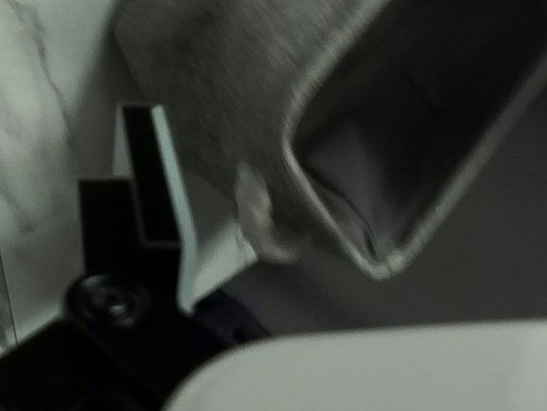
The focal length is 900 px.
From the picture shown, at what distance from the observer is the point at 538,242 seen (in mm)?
754

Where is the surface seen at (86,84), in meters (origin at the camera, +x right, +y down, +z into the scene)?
(-0.094, -0.062, 0.456)

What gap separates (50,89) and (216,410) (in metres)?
0.382

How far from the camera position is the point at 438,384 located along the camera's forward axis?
0.271 ft

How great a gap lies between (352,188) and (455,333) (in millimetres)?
481

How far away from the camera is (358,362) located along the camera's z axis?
0.083m

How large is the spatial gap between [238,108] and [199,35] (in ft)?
0.133

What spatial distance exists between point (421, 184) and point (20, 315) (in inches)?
9.69

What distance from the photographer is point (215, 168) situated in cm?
47.0

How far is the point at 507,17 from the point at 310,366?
56.3cm

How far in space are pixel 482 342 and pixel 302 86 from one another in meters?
0.305

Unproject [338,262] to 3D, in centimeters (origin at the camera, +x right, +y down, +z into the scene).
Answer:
(4.5, 4.2, 72.2)

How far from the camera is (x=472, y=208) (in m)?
0.771

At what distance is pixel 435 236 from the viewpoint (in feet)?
2.456

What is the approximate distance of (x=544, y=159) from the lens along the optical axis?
81.3cm

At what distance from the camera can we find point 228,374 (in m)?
0.081

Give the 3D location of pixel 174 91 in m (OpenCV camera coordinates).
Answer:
(-0.049, -0.057, 0.455)

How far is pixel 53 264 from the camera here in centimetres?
51.5
